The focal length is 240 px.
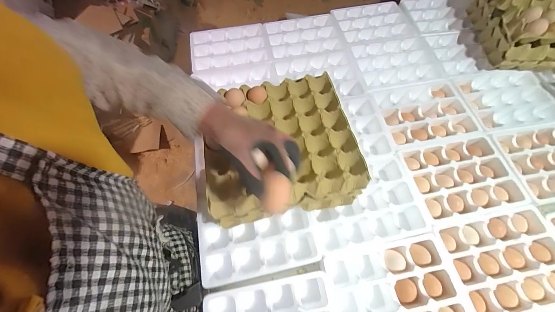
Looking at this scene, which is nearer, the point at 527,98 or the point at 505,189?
the point at 505,189

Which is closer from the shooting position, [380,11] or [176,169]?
[380,11]

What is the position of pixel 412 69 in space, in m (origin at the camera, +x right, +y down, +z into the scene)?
(0.403, -0.259, 0.713)

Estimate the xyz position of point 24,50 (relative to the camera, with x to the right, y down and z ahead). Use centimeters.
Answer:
(-23.3, -9.7, 22.0)

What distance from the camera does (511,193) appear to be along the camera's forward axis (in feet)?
1.851

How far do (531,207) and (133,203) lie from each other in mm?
775

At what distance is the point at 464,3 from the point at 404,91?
491 millimetres

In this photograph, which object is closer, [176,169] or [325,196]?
[325,196]

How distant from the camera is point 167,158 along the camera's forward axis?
1.576m

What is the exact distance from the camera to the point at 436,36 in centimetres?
78.0

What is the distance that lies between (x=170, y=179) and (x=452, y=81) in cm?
149.8

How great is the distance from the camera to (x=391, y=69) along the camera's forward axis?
2.335ft

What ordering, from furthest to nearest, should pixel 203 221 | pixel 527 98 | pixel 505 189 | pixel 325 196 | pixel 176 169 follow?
pixel 176 169, pixel 527 98, pixel 505 189, pixel 203 221, pixel 325 196

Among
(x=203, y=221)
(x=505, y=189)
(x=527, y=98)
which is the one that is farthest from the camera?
(x=527, y=98)

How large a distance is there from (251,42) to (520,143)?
2.631 feet

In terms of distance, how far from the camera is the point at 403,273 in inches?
18.69

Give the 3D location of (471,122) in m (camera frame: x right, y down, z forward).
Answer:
(0.522, -0.091, 0.643)

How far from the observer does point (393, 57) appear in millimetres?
730

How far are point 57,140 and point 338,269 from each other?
520 mm

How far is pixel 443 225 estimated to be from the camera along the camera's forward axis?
0.516m

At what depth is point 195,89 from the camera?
30.2cm

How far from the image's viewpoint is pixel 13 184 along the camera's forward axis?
169mm

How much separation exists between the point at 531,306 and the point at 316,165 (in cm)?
48.6
